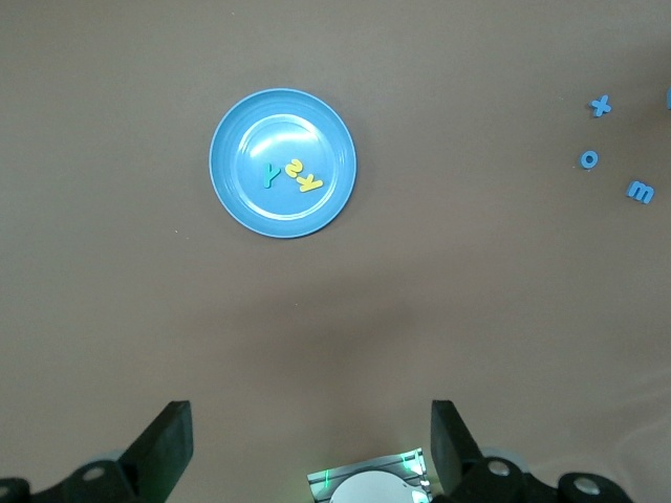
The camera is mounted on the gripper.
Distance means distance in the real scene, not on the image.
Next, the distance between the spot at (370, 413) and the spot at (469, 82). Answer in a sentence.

The straight-line distance between the spot at (370, 413) and the spot at (469, 82) is 51.9cm.

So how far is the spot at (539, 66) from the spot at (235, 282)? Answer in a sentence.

Between the spot at (539, 66) and the spot at (235, 282), the distance is 53.1cm.

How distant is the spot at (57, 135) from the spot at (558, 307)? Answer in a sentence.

The spot at (57, 135) lies at a distance from the spot at (558, 307) of about 77.2cm.

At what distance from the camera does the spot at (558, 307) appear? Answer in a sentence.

The spot at (558, 307) lies at roughly 63.2cm from the camera.

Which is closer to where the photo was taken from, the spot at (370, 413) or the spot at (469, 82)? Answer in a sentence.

In this photo, of the spot at (370, 413) and the spot at (469, 82), the one closer to the camera is the spot at (469, 82).

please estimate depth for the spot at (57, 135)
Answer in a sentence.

The distance from the camera to the spot at (57, 135) is 54.8cm.

